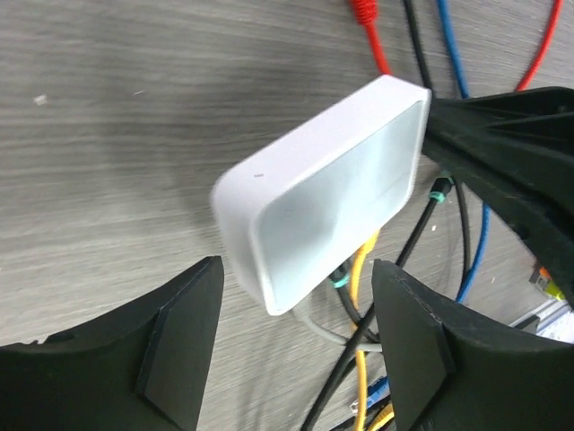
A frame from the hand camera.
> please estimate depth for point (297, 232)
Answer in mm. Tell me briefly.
Depth: 147 millimetres.
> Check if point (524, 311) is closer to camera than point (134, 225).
No
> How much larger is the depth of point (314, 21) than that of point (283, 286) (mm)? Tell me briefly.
Depth difference is 47 millimetres.
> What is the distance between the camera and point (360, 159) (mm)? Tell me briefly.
Looks like 150 millimetres.
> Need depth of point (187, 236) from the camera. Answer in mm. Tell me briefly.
About 208 millimetres from the camera.
